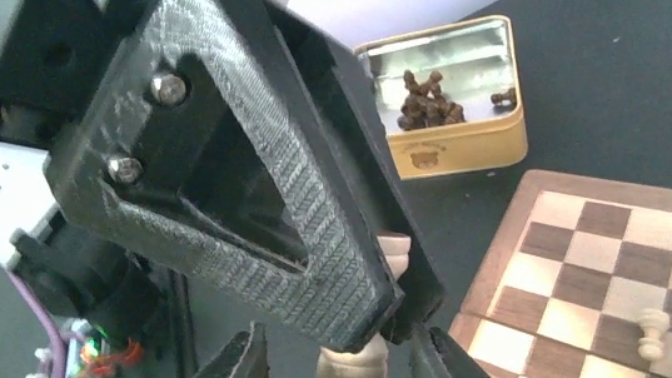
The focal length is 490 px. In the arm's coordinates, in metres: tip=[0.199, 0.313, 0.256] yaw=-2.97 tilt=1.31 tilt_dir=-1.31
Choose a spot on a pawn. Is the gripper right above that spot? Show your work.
Pawn: pixel (653, 321)
Going straight down, the gripper lands at: (339, 354)
Gap right in the image ≈ 0.119 m
Gap up in the image ≈ 0.109 m
Image right, in the arm's axes = (cos(yaw), sin(yaw)) = (cos(-2.97), sin(-2.97)) = (-0.985, -0.171)
Image up, in the arm's axes = (-sin(yaw), cos(yaw)) = (0.171, -0.985)
Move = gap right × image right + gap up × image up = 0.119 × (-0.985, -0.171) + 0.109 × (0.171, -0.985) = (-0.099, -0.128) m
Target = tip + move = (0.199, 0.313) + (-0.099, -0.128) = (0.100, 0.185) m
Distance to move = √((-0.099)² + (-0.128)²) = 0.162 m
Lined up (within 0.02 m)? 0.162 ≥ 0.02, so no
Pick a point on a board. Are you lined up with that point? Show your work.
Board: pixel (587, 252)
Going straight down, the gripper lands at: (339, 354)
Gap right in the image ≈ 0.106 m
Gap up in the image ≈ 0.174 m
Image right, in the arm's axes = (cos(yaw), sin(yaw)) = (cos(-2.97), sin(-2.97)) = (-0.985, -0.171)
Image up, in the arm's axes = (-sin(yaw), cos(yaw)) = (0.171, -0.985)
Move = gap right × image right + gap up × image up = 0.106 × (-0.985, -0.171) + 0.174 × (0.171, -0.985) = (-0.075, -0.190) m
Target = tip + move = (0.199, 0.313) + (-0.075, -0.190) = (0.124, 0.123) m
Distance to move = √((-0.075)² + (-0.190)²) = 0.204 m
Lined up (within 0.02 m)? 0.204 ≥ 0.02, so no
